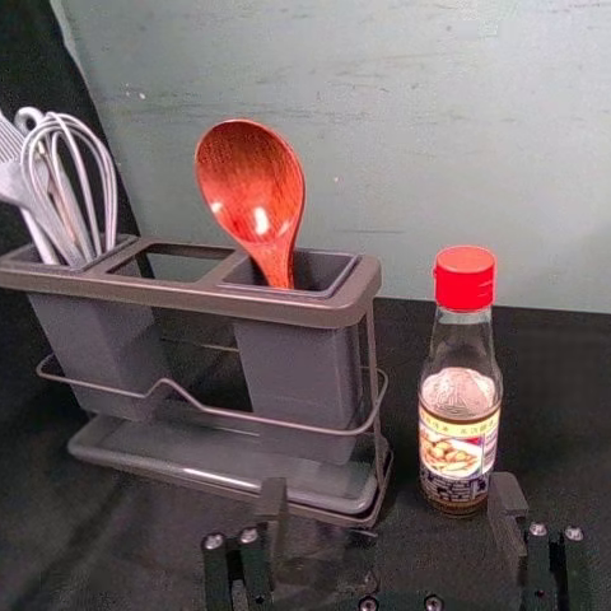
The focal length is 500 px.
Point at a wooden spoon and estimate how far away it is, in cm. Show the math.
Pixel: (250, 185)
Endpoints: (209, 130), (297, 238)
Apparent size = sqrt((297 - 209)^2 + (238 - 130)^2) = 139 px
Actual size: about 7.3 cm
Distance = focal length * actual size / apparent size = 500 * 7.3 / 139 = 26.3 cm
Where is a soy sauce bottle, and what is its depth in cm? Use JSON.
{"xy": [462, 415], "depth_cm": 27.5}
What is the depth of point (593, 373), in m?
0.435
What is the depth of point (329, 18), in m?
0.704
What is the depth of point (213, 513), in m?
0.336
